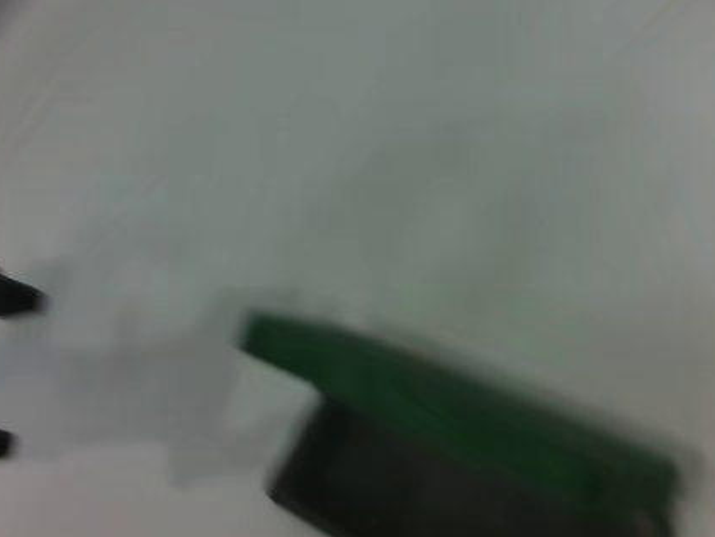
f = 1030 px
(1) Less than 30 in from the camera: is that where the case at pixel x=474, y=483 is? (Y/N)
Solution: Y
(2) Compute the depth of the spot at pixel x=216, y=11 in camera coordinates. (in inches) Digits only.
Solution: 25.1
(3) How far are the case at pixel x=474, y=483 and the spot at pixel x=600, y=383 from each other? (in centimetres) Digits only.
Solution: 5.8
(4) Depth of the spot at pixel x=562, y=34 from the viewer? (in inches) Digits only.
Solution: 18.4
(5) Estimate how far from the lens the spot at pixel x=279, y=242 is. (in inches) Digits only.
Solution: 19.7
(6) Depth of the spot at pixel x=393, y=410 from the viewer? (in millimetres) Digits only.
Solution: 325
